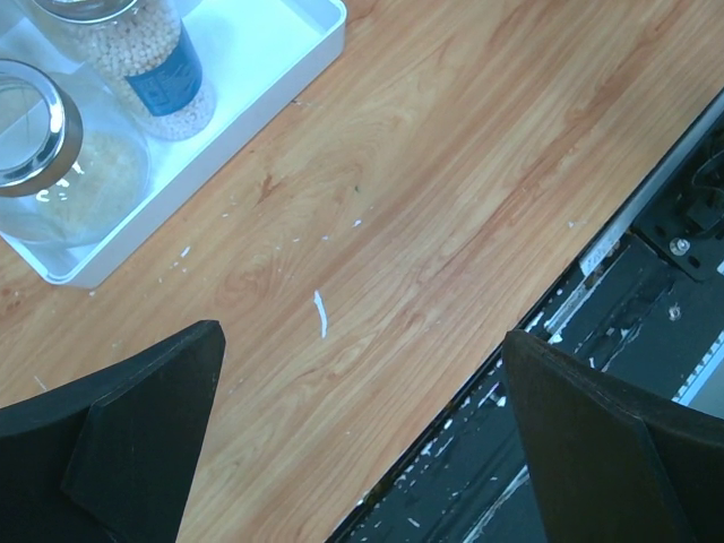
* **sensor-to-pixel (460, 413) distance:** 35.0 cm
* **camera range to pixel (263, 351):** 34.5 cm
* **pixel (437, 451) z-depth:** 34.5 cm
* **pixel (65, 76)/pixel (333, 109) closer to camera:** pixel (65, 76)
